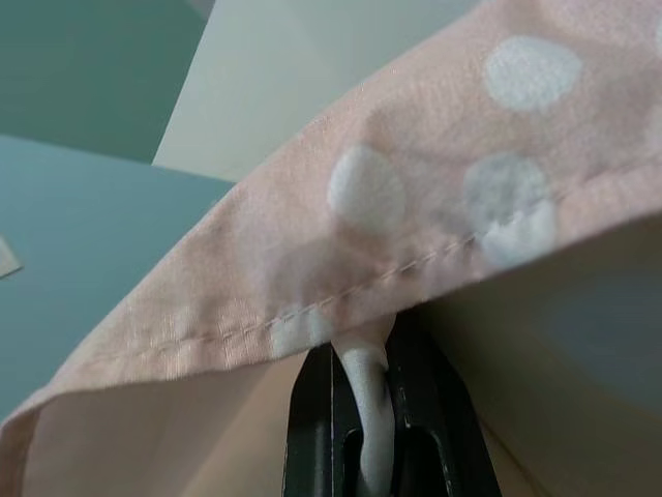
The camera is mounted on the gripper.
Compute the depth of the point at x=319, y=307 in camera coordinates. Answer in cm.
6 cm
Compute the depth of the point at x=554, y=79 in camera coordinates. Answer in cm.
6 cm
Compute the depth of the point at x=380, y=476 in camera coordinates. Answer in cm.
6 cm
